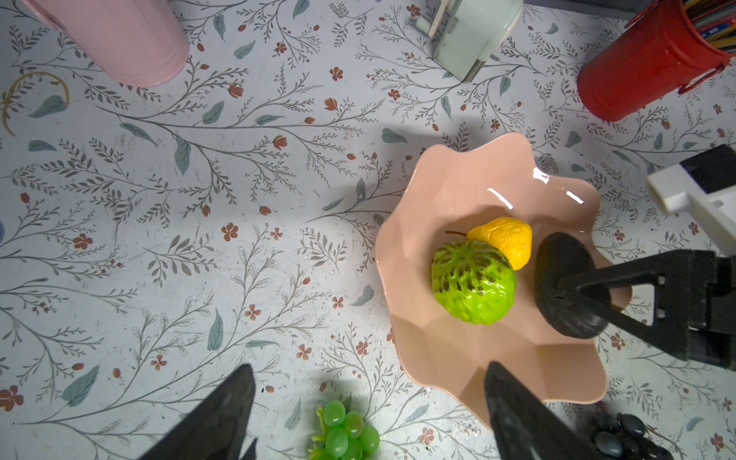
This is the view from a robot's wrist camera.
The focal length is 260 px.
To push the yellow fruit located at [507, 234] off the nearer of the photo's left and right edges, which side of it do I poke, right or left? left
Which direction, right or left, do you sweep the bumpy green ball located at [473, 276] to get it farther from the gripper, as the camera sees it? right
